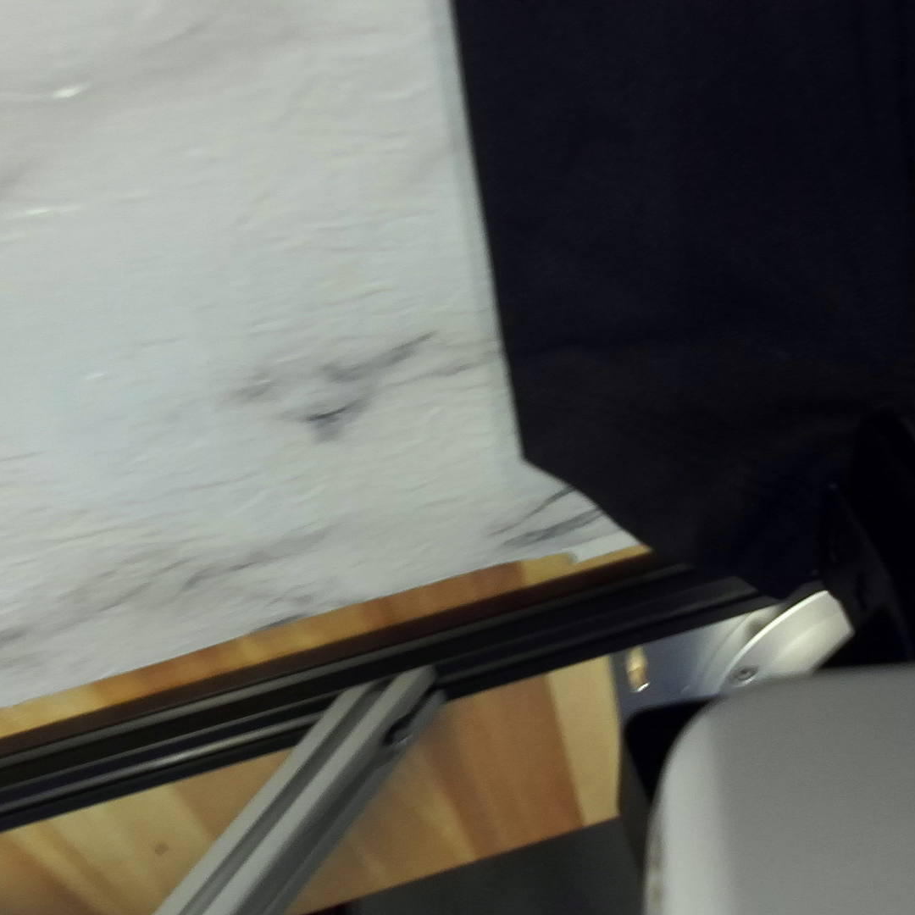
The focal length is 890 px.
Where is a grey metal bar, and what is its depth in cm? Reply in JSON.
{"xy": [315, 797], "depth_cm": 24.5}
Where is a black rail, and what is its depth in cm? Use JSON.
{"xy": [519, 634], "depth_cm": 27.8}
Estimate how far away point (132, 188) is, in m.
0.181
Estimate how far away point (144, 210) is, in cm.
18.4
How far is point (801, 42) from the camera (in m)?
0.188
